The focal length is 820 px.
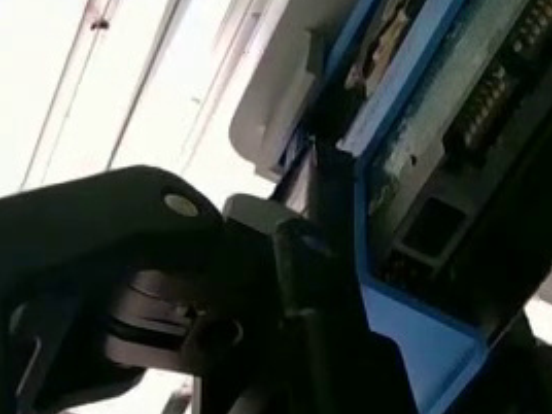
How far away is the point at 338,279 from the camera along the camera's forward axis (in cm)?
11.1

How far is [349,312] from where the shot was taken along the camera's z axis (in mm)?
104

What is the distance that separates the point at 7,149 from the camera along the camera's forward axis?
283 mm

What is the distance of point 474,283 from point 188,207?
43mm

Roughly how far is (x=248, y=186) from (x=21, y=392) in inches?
7.51

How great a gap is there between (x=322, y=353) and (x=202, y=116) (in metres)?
0.188

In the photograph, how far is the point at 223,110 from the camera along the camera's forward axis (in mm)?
271

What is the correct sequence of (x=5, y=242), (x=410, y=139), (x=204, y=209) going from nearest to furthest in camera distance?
1. (x=5, y=242)
2. (x=204, y=209)
3. (x=410, y=139)

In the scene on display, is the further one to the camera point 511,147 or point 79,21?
point 79,21

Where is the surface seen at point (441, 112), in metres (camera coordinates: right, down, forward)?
(0.025, -0.014, 0.125)

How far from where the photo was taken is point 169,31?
26.1 centimetres

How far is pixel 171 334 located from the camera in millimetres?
110

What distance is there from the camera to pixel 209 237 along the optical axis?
0.111 m

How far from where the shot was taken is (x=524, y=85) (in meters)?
0.111

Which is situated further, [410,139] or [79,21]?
[79,21]

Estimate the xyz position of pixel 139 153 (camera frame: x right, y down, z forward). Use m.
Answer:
(-0.045, -0.017, 0.281)

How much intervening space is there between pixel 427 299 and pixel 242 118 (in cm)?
15.4

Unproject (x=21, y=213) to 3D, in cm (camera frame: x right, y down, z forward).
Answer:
(-3.0, 0.1, 9.9)

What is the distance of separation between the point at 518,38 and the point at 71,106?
0.192 meters

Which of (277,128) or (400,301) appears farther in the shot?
(277,128)

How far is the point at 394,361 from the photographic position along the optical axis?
0.320 ft

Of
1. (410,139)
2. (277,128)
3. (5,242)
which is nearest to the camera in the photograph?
(5,242)

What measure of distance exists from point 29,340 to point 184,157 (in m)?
0.187
